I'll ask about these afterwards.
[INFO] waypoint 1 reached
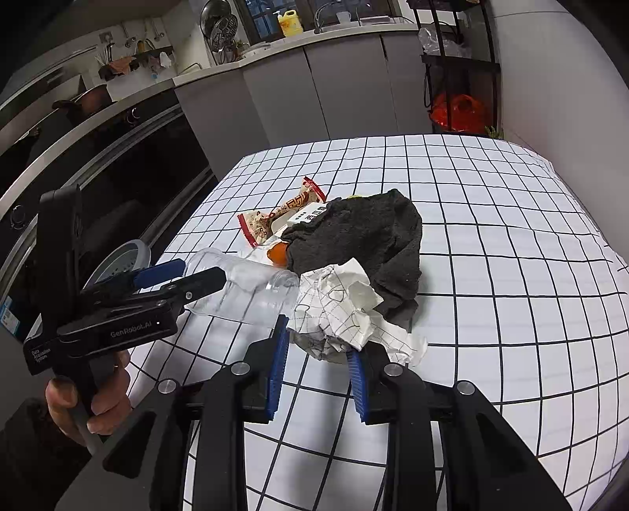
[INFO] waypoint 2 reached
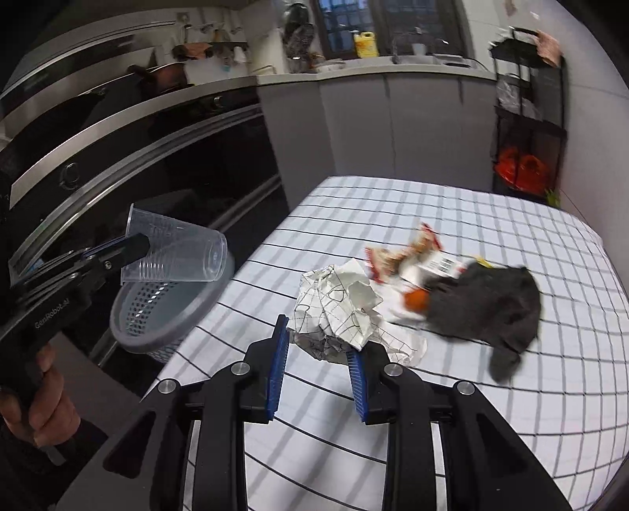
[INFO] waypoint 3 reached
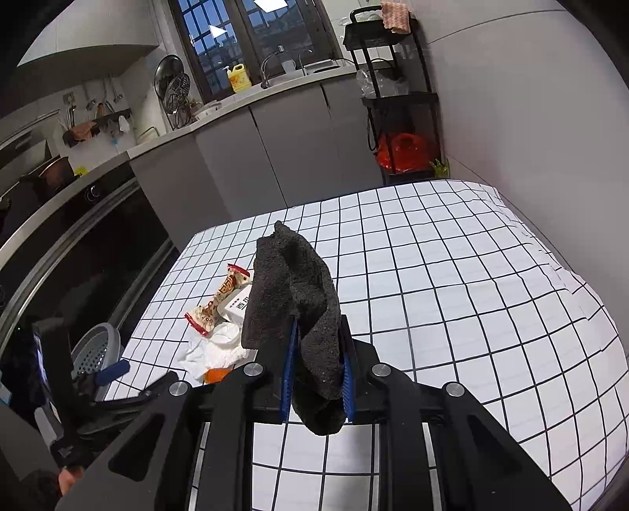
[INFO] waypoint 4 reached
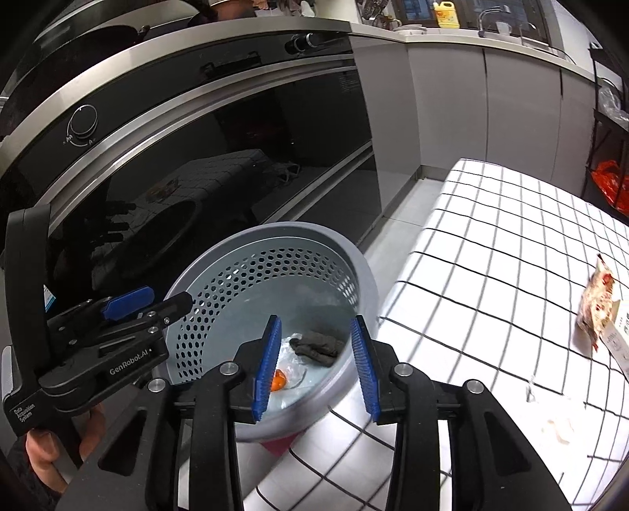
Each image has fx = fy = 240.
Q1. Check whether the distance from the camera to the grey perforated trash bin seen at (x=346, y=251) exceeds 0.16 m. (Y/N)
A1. Y.

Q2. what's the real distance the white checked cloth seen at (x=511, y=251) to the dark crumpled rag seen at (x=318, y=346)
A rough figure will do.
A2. 0.36 m.

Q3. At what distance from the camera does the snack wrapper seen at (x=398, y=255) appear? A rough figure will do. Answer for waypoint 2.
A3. 0.29 m.

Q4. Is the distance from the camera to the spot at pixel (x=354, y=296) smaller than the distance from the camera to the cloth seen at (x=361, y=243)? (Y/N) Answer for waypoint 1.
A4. Y.

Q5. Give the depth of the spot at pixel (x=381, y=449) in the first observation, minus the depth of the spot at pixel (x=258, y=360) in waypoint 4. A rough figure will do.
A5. 0.04 m.

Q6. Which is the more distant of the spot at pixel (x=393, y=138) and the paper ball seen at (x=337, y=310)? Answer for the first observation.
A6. The spot at pixel (x=393, y=138).

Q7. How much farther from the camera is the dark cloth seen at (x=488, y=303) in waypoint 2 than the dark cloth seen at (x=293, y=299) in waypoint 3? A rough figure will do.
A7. 0.08 m.

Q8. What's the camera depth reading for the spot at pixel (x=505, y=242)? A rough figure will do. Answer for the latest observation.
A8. 0.23 m.

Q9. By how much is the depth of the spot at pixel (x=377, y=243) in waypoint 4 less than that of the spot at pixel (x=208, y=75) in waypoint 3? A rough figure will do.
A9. 0.42 m.

